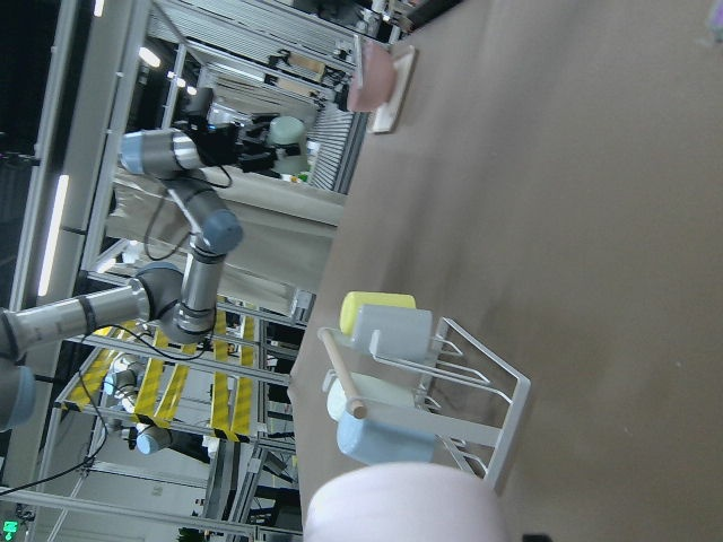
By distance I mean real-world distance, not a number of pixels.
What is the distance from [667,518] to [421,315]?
315 mm

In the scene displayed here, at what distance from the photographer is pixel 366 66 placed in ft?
4.861

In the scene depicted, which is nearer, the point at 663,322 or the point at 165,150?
the point at 663,322

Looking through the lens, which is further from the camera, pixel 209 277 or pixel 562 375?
pixel 209 277

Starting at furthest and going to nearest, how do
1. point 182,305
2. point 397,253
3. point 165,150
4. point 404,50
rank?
1. point 404,50
2. point 182,305
3. point 397,253
4. point 165,150

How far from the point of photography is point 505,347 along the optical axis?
59.3 cm

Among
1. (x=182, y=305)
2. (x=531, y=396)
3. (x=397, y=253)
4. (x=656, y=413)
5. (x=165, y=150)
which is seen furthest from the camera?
(x=182, y=305)

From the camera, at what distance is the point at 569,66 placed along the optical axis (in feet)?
2.009

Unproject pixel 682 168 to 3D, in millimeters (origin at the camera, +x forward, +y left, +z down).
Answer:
(413, -253, -80)

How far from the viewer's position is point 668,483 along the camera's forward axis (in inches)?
13.89

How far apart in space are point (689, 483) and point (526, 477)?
0.584 ft

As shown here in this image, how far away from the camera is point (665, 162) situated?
43.2 cm

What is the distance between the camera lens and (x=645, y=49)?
0.490 meters

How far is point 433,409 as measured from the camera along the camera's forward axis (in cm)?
71.7

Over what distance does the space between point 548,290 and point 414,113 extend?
79.1 cm

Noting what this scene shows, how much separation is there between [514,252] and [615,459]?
0.923 feet

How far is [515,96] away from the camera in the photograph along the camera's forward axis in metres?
0.731

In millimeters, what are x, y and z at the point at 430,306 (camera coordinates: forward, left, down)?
(833, -109, 60)

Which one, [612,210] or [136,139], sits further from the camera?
[136,139]

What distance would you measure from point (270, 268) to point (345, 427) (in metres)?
1.906

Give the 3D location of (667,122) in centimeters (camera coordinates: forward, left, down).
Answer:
(44.2, -25.8, -12.5)

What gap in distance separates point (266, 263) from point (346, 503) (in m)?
2.285

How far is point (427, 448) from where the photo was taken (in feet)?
1.756
